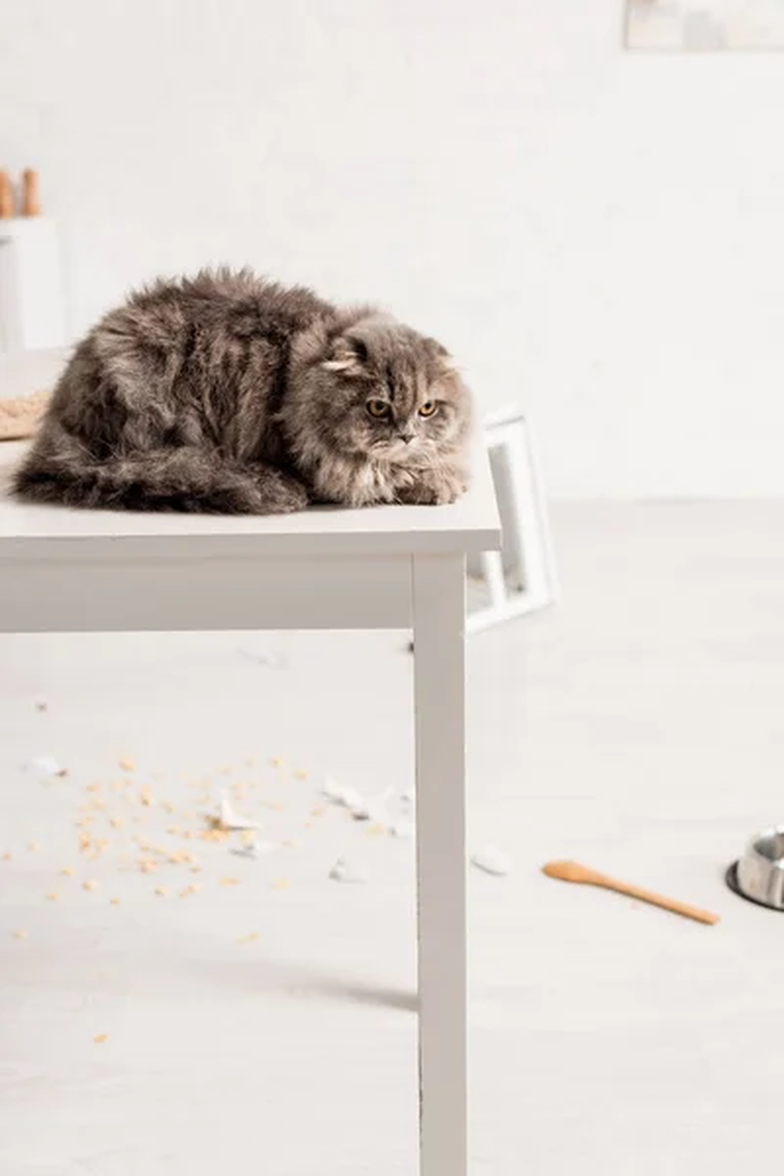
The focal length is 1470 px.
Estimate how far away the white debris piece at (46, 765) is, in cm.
245.9
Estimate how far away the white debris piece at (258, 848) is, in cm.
219.9
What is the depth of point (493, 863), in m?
2.16
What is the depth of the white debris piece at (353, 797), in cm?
234.0
